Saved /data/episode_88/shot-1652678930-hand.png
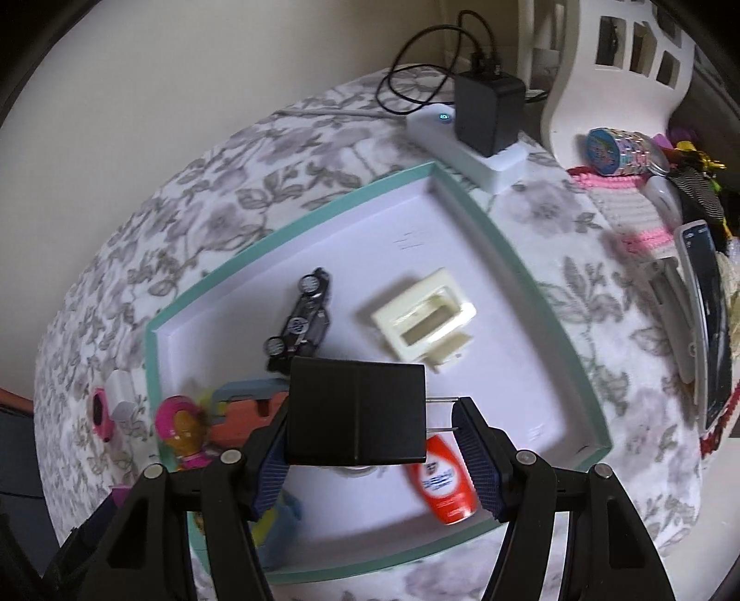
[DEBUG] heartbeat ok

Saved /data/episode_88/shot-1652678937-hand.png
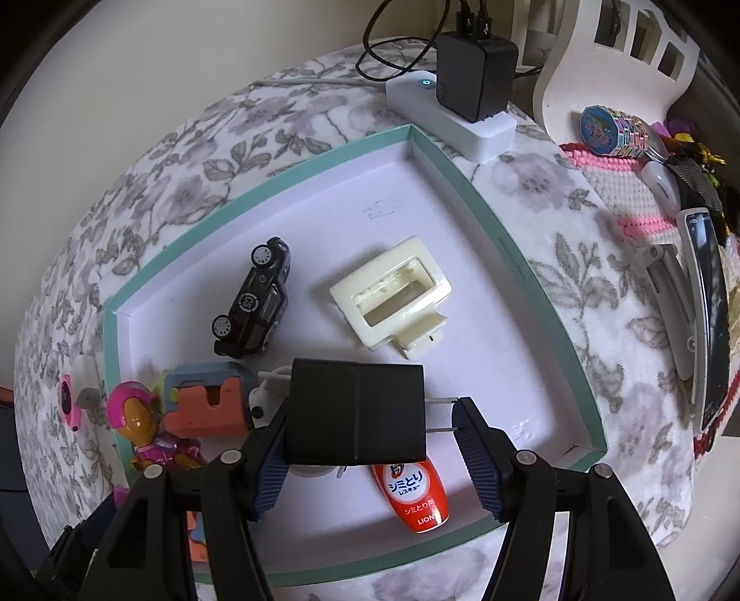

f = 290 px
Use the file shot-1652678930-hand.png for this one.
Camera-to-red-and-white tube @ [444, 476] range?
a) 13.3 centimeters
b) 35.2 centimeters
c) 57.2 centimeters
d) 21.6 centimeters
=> a
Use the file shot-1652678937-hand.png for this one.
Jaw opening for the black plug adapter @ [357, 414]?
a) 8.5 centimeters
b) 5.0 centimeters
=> b
